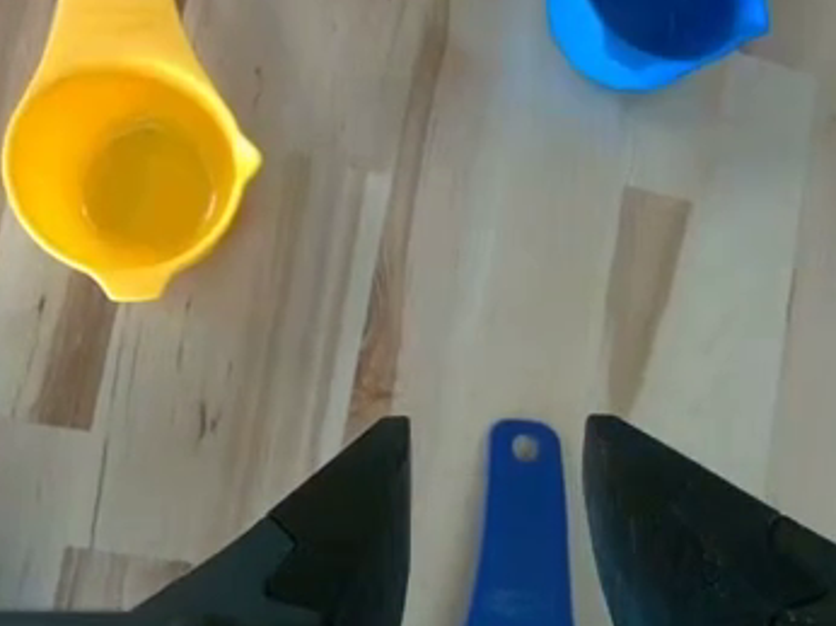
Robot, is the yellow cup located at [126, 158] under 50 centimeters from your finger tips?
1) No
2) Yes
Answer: 2
